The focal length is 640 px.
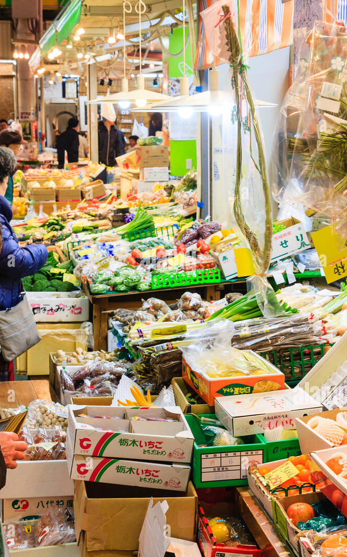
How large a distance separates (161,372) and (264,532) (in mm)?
1274

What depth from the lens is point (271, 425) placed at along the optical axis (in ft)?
8.29

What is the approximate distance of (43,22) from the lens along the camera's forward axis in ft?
72.3

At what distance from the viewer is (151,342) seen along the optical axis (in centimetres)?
343

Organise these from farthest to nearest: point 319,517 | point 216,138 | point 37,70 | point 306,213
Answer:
point 37,70 > point 216,138 > point 306,213 > point 319,517

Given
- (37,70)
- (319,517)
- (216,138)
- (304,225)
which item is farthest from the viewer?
(37,70)

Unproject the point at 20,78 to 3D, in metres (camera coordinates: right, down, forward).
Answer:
(-4.53, -5.92, 18.95)

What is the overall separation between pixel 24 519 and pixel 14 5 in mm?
14376

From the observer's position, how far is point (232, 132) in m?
2.67

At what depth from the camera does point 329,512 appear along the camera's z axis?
2.07m

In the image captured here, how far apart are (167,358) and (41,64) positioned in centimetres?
1285

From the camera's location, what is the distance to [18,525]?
106 inches

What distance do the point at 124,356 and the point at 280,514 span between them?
2.30 meters

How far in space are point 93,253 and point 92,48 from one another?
6624 millimetres

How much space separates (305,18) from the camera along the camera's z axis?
2.24 meters

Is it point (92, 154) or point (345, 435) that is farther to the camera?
point (92, 154)

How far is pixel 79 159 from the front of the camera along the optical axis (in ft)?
56.2

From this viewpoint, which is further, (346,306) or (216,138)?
(216,138)

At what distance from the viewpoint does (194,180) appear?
8.02 m

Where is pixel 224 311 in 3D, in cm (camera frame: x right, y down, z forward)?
(31, 20, 383)

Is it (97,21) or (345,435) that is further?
(97,21)

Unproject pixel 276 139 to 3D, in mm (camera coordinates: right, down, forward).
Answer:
(346, -465, 2155)

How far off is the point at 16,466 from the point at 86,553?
1.35 ft
